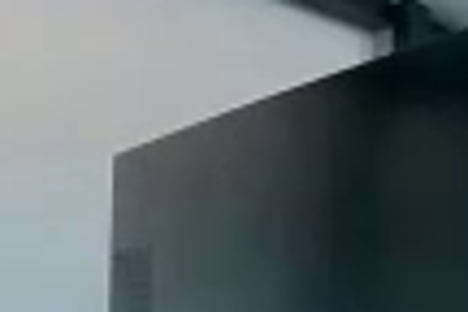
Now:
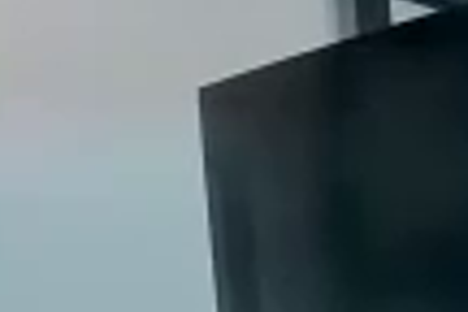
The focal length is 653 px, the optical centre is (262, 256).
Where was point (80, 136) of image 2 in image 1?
[47, 203]
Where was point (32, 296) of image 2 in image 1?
out of view
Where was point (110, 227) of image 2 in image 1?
[71, 311]
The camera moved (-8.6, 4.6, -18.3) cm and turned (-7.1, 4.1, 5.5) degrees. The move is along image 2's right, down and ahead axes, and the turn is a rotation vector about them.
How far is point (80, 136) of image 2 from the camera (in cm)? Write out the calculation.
Same point in image 1: (47, 203)
Lens distortion: too large to triangulate
Depth ≈ 108.4 cm
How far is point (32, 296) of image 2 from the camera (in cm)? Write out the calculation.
Same point in image 1: out of view, so can't triangulate
Depth ≈ 101.8 cm
